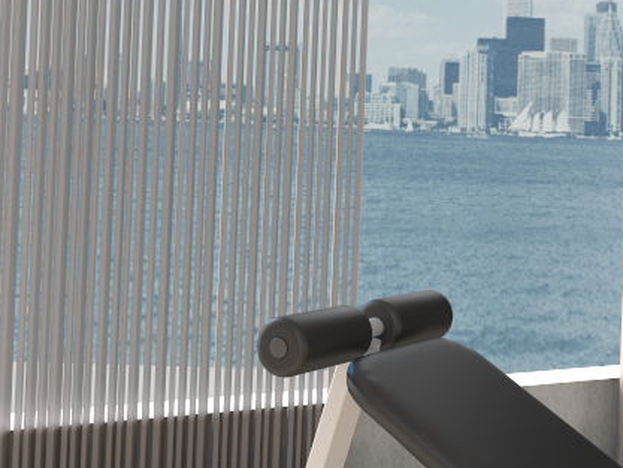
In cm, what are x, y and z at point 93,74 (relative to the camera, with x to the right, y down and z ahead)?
(-52, -39, 328)

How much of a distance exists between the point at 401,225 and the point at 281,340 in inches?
1224

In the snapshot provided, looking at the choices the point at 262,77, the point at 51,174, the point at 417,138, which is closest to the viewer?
the point at 51,174

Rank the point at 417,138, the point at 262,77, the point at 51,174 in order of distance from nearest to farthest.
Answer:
1. the point at 51,174
2. the point at 262,77
3. the point at 417,138

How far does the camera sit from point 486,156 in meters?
32.5

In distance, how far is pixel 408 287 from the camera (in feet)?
108

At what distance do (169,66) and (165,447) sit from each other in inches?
38.1

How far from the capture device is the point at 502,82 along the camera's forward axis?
3236cm

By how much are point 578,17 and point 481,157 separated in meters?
4.25

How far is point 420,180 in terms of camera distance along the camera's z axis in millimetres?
32707

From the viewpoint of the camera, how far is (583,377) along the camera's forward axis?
4117 millimetres

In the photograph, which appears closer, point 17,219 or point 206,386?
point 17,219

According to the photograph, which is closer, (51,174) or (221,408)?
(51,174)

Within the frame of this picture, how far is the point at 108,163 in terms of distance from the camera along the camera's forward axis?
3.28 m

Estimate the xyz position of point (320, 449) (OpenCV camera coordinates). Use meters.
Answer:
(0.02, 0.32, 2.02)

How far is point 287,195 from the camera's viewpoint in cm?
349

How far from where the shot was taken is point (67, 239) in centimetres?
331

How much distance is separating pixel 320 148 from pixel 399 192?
29.4 metres

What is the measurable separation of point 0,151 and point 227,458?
3.21 feet

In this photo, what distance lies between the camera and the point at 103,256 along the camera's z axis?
330cm

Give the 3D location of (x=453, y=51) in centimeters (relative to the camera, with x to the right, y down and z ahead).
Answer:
(348, -449, 3241)

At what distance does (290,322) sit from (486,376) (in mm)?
360

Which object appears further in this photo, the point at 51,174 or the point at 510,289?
the point at 510,289
